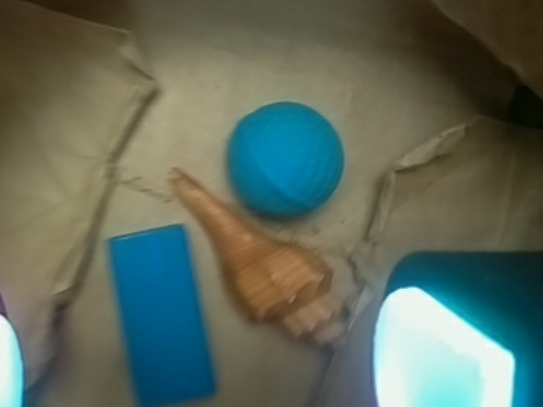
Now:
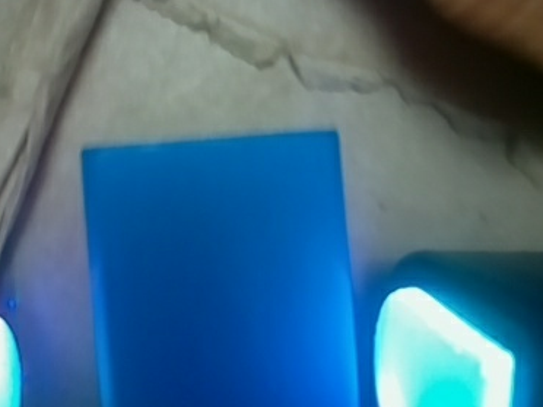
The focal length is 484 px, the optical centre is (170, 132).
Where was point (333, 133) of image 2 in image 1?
[182, 226]
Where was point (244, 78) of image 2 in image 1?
[160, 207]
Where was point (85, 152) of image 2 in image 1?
[108, 240]
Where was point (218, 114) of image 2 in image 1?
[152, 221]
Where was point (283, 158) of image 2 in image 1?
[168, 236]
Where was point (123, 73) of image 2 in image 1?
[118, 210]
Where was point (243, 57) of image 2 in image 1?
[158, 200]
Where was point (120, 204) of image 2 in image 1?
[120, 255]
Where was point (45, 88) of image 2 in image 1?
[92, 218]
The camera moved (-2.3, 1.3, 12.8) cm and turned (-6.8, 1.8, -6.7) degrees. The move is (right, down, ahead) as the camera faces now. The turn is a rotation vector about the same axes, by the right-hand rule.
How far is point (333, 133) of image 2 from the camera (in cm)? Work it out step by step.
Match in image 1: (182, 226)
Lens distortion: small
Without the rotation = (182, 226) rotated by (6.8, -1.8, 6.7) degrees = (159, 167)
Disparity in x = 159 - 333 = -174 px
Pixels from centre = 159 - 170 = -11 px
Depth = (focal length × move right - pixels from centre × move ahead) / disparity = (484 × (-2.3) - (-11) × 12.8) / (-174) = (-1113.2 - (-140.8)) / (-174) = -972.4 / (-174) = 5.6 cm
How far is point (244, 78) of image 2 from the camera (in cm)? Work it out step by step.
Match in image 1: (160, 207)
Lens distortion: small
Without the rotation = (160, 207) rotated by (6.8, -1.8, 6.7) degrees = (140, 147)
Disparity in x = 140 - 244 = -104 px
Pixels from centre = 140 - 170 = -30 px
Depth = (focal length × move right - pixels from centre × move ahead) / disparity = (484 × (-2.3) - (-30) × 12.8) / (-104) = (-1113.2 - (-384)) / (-104) = -729.2 / (-104) = 7.0 cm
